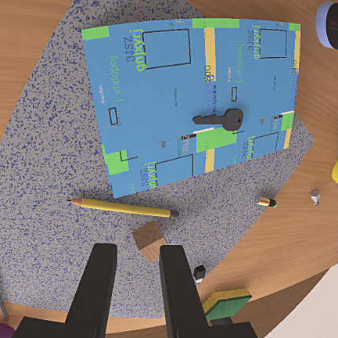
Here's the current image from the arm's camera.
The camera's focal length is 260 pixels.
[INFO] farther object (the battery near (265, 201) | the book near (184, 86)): The battery
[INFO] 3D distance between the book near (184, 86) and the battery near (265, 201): 0.210 m
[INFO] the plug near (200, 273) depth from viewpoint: 0.351 m
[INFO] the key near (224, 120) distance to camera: 0.218 m
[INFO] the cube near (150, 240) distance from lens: 0.255 m
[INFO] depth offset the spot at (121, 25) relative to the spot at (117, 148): -0.045 m
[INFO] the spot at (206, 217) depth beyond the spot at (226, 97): 0.098 m
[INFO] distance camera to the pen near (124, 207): 0.242 m
